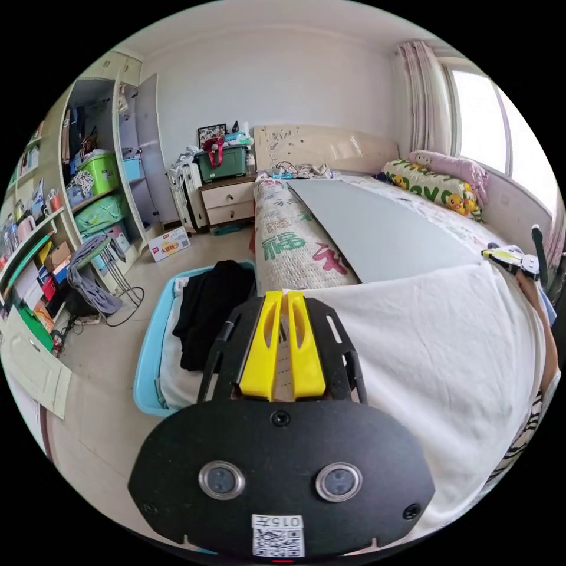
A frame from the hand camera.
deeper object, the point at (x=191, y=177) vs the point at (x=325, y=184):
The point at (x=191, y=177).
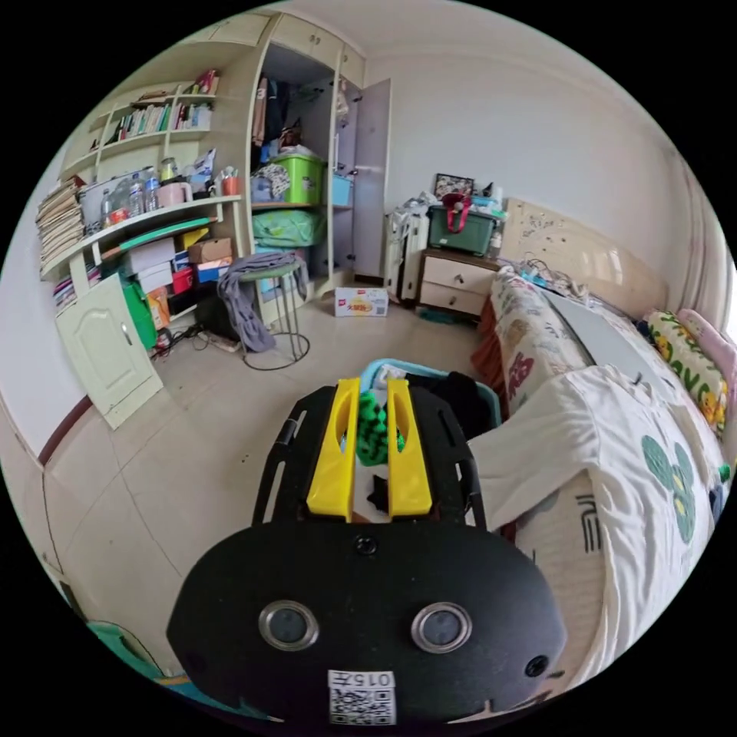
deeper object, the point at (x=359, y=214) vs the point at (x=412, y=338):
The point at (x=359, y=214).
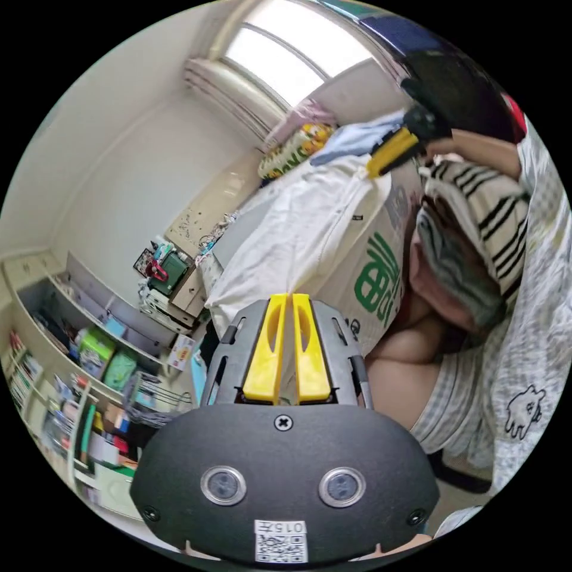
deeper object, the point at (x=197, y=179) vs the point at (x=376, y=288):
The point at (x=197, y=179).
